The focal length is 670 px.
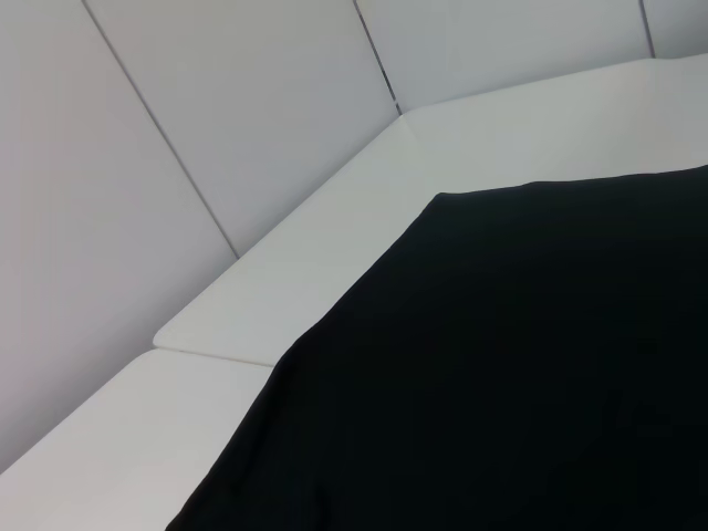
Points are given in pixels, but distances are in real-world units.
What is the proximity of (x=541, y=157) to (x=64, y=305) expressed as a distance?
1.824 feet

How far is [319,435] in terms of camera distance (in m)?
0.488

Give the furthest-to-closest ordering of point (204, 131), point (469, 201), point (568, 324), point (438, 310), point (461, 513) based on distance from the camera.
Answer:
point (204, 131) > point (469, 201) > point (438, 310) > point (568, 324) > point (461, 513)

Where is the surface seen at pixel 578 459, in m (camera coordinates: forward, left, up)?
(0.377, -0.121, -0.107)

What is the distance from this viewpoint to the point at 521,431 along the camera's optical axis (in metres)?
0.411

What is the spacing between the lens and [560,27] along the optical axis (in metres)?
0.874

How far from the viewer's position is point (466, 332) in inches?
20.50

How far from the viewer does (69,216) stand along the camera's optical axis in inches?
29.73

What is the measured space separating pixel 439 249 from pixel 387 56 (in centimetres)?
50.9

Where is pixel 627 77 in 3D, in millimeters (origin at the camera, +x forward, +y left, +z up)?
(821, -324, 230)

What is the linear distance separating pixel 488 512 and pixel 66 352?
0.568m

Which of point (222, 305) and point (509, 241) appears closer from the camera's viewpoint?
point (509, 241)

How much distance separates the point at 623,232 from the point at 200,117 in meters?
0.544

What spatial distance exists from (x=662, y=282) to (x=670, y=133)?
24.9cm

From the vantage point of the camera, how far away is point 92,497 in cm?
56.1

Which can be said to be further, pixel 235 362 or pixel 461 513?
pixel 235 362

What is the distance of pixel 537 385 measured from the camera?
0.439 m

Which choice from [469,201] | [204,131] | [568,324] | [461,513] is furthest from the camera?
[204,131]

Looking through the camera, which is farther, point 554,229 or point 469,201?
point 469,201

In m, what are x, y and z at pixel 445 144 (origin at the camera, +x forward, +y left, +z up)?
(0.903, -0.114, 0.166)

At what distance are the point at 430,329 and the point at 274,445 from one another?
152mm

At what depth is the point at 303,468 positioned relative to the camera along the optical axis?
46.5cm

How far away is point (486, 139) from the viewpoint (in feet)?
2.789
